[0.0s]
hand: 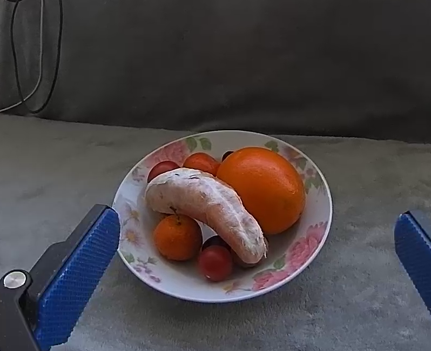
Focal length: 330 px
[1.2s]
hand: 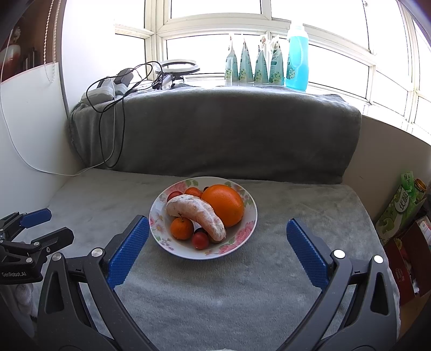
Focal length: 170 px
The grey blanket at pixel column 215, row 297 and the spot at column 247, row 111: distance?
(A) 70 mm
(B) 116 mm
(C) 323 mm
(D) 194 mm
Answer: (C) 323 mm
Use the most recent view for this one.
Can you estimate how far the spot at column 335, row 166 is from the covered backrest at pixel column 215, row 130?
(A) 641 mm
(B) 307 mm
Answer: (B) 307 mm
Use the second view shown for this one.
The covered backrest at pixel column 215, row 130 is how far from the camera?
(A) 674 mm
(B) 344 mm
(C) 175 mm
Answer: (B) 344 mm
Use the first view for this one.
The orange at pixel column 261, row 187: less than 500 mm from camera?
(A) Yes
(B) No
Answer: (A) Yes
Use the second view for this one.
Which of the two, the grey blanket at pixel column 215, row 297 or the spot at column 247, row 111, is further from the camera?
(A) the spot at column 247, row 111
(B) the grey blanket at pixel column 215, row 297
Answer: (A) the spot at column 247, row 111
